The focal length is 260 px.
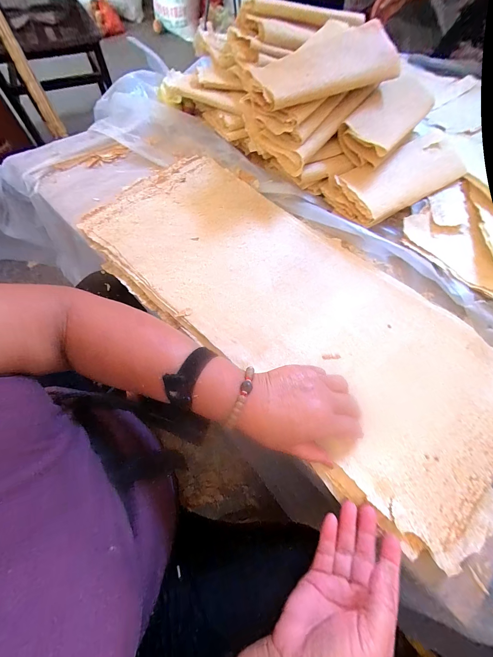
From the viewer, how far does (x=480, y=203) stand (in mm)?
492

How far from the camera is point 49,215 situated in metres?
0.551

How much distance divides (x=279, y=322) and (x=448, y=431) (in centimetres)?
25.8

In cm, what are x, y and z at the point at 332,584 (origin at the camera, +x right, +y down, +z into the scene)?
(8.4, 25.0, 25.8)

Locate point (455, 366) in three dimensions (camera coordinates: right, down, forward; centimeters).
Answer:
(29.1, 5.4, 36.8)

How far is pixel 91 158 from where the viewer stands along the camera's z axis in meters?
0.538

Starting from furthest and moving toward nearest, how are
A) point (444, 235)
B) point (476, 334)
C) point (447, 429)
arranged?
point (444, 235)
point (476, 334)
point (447, 429)

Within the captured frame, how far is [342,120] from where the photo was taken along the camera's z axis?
18.41 inches

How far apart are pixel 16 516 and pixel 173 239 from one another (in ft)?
1.286

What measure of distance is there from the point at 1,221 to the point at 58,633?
34.27 inches

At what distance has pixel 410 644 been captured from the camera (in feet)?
1.772

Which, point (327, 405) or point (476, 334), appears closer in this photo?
point (327, 405)

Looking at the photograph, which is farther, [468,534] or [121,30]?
[121,30]

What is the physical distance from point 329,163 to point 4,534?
2.006 ft

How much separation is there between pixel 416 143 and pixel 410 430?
53.5 centimetres

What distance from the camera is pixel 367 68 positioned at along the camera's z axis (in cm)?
45.5

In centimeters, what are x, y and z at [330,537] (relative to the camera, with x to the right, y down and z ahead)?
(8.8, 22.0, 27.8)

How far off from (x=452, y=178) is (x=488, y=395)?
414 mm

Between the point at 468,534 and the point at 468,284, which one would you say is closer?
the point at 468,534

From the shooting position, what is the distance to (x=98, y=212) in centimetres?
45.8

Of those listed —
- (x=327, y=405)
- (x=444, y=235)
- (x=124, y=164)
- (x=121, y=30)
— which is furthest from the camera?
(x=121, y=30)

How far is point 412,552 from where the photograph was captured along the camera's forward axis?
0.931 feet

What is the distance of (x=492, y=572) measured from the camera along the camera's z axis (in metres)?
0.298
